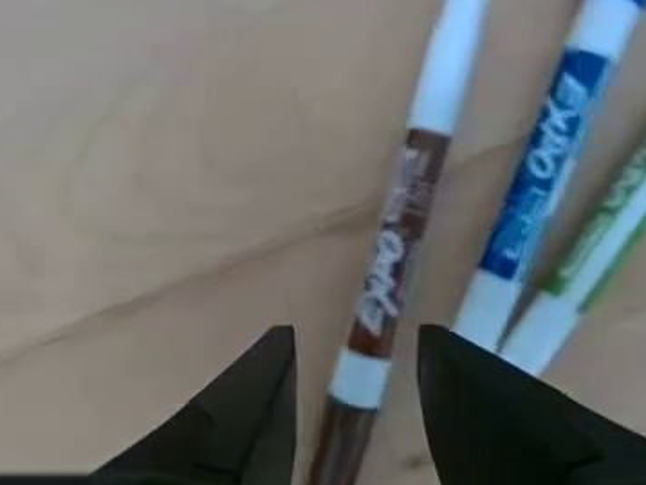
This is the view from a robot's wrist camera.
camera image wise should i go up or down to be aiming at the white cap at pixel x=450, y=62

up

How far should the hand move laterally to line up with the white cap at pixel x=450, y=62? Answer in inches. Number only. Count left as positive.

-0.8

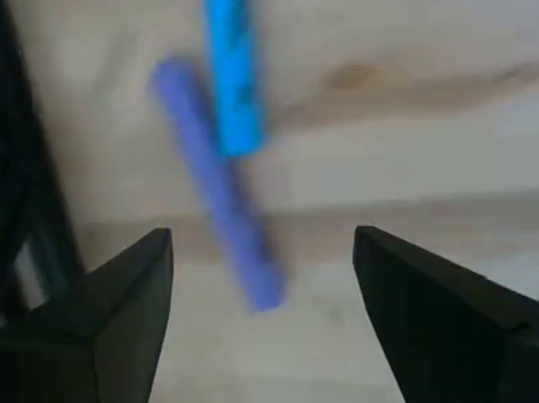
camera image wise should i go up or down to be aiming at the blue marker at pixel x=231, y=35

up

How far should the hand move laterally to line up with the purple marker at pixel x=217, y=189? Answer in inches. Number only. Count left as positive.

0.4

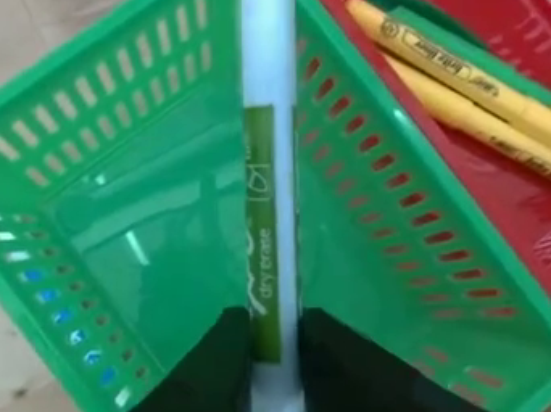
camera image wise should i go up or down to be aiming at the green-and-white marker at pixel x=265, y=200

up

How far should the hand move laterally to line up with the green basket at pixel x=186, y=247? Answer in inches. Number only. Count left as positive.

0.9

